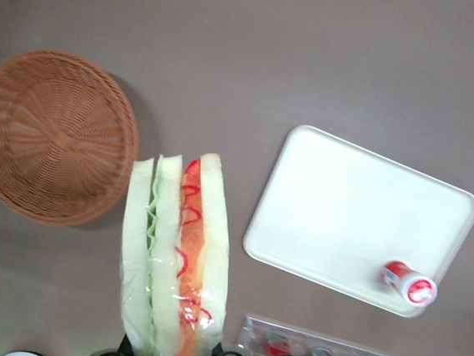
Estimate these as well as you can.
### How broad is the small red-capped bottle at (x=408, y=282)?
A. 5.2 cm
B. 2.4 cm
A

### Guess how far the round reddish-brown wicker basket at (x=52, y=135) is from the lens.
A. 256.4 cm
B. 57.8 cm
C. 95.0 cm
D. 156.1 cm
B

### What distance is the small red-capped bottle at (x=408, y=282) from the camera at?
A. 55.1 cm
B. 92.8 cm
A

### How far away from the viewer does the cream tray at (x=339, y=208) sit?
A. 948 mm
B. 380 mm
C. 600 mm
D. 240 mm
C

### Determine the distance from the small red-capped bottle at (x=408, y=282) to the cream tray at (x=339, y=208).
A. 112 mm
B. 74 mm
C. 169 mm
C

